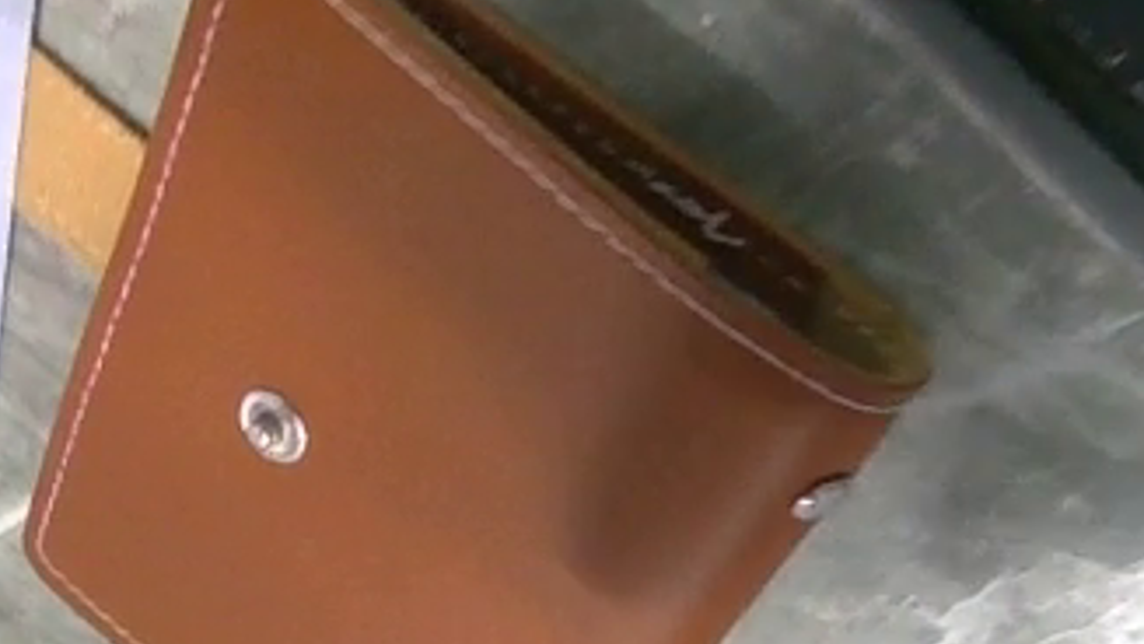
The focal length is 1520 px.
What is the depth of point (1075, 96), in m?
0.133
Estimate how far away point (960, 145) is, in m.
0.139
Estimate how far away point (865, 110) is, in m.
0.141
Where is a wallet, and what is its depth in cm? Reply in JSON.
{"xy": [481, 397], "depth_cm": 15.3}
